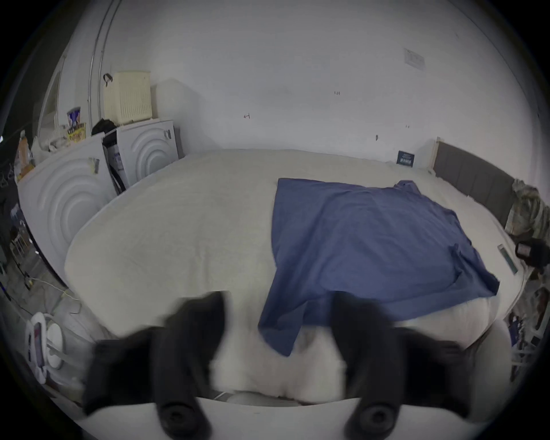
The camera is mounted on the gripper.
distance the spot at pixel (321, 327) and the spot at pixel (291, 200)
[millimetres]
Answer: Approximately 321 millimetres.
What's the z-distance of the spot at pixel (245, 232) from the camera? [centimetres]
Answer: Approximately 33.8 centimetres.
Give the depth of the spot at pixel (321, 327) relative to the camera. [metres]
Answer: Approximately 0.181 metres.
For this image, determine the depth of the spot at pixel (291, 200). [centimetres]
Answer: Approximately 43.5 centimetres.
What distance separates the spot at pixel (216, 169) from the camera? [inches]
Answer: Approximately 26.9 inches.
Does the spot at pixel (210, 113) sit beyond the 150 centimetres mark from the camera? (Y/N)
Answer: N.
